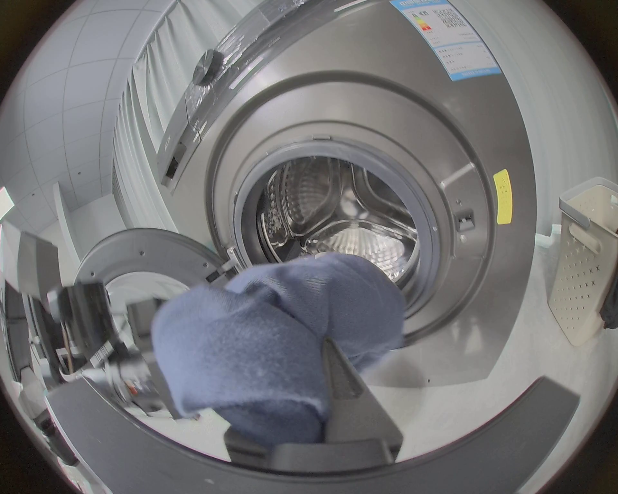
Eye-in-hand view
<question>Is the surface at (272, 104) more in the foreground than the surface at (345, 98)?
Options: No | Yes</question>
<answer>No</answer>
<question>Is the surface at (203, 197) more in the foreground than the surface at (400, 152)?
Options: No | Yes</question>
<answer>No</answer>
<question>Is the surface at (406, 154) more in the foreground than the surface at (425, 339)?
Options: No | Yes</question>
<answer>Yes</answer>
